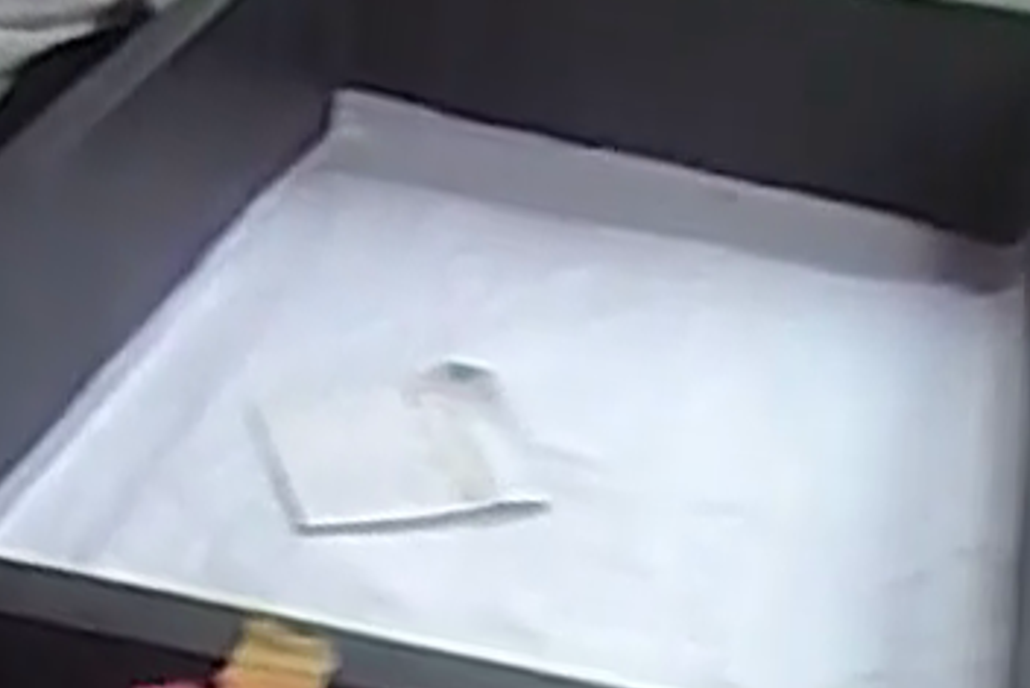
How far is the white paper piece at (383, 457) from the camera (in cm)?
62.1
